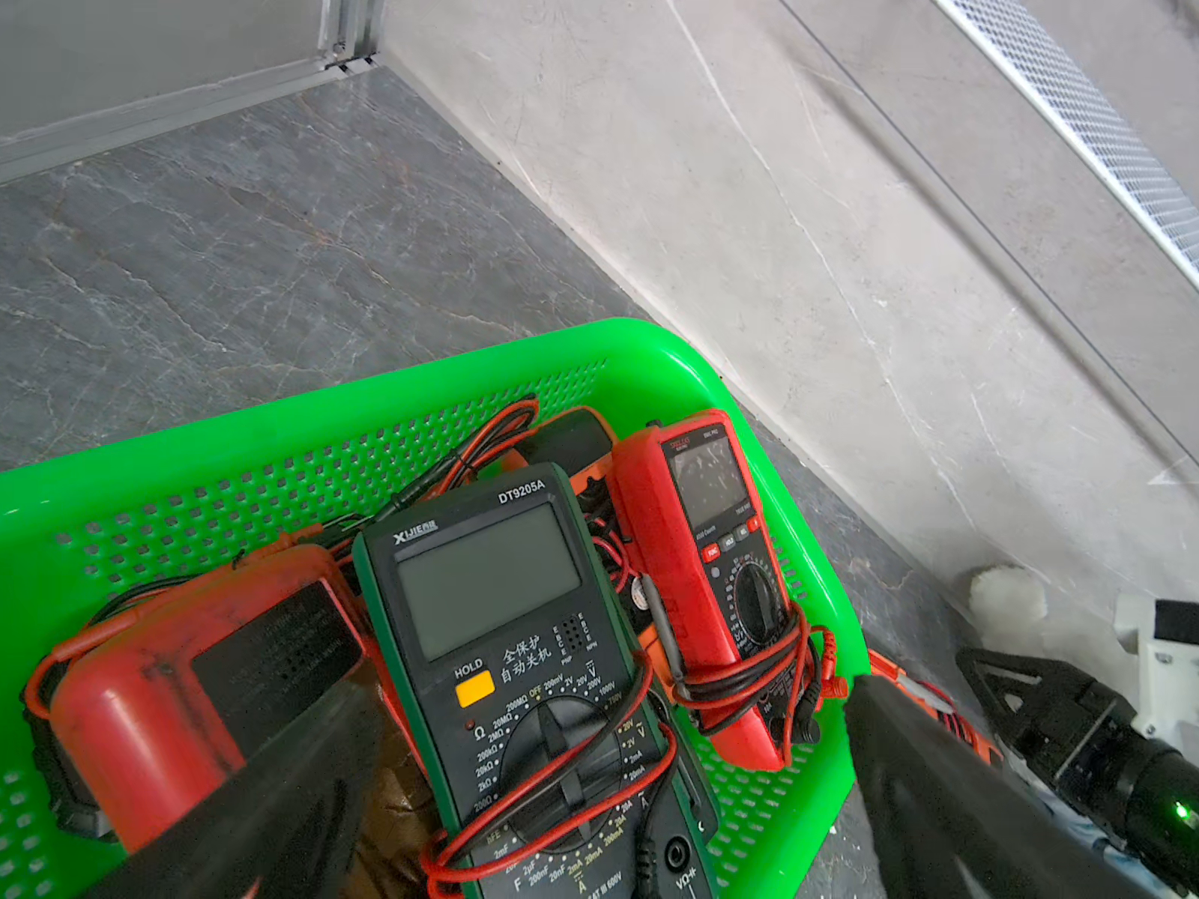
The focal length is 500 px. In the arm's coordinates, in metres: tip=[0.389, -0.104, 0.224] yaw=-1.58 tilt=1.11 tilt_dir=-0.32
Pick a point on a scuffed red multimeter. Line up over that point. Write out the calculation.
Scuffed red multimeter: pixel (680, 482)
Spot straight below the gripper: (455, 736)
Gap right in the picture ≈ 0.098 m
Gap up in the picture ≈ 0.110 m
Picture right, in the arm's axes = (cos(yaw), sin(yaw)) = (cos(-1.58), sin(-1.58)) = (-0.009, -1.000)
Picture up, in the arm's axes = (-sin(yaw), cos(yaw)) = (1.000, -0.009)
Move = gap right × picture right + gap up × picture up = 0.098 × (-0.009, -1.000) + 0.110 × (1.000, -0.009) = (0.109, -0.099) m
Goal = tip + move = (0.389, -0.104) + (0.109, -0.099) = (0.498, -0.203) m
Length of the move = √(0.109² + (-0.099)²) = 0.147 m
Lined up to begin with (within 0.02 m)? 0.147 ≥ 0.02, so no
